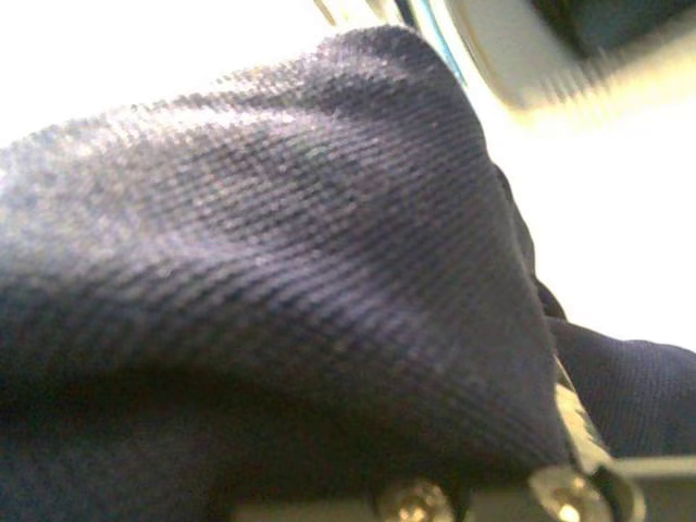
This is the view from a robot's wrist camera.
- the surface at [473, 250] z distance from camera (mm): 78
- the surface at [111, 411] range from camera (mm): 61
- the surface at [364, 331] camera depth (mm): 61
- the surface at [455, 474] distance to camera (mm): 70
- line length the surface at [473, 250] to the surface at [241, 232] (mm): 41
